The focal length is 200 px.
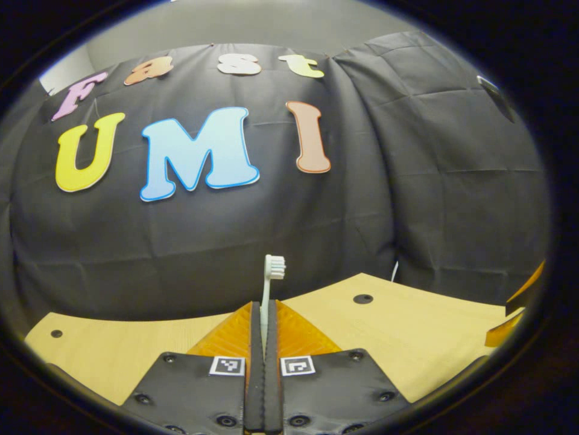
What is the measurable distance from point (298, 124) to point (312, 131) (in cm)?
7.5

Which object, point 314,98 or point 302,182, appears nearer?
point 302,182

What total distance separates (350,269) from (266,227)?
440mm

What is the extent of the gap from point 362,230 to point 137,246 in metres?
0.923

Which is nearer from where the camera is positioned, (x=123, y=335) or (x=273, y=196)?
(x=123, y=335)

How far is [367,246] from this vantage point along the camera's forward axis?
34.68 inches

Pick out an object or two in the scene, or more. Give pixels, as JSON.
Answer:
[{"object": "toothbrush", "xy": [273, 268]}]

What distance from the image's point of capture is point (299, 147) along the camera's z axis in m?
0.796

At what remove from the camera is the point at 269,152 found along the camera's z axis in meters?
0.725

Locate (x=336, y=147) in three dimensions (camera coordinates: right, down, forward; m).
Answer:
(0.244, -0.400, 0.901)

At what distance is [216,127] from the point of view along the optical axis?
2.112 feet

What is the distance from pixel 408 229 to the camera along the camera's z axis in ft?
3.016

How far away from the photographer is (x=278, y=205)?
709 millimetres

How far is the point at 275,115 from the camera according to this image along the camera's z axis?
30.48 inches

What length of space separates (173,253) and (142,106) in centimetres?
73.4

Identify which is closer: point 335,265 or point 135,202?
point 135,202

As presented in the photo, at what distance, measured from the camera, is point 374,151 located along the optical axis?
3.262 feet

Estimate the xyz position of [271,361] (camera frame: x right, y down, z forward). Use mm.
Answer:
(-5, 68, 60)
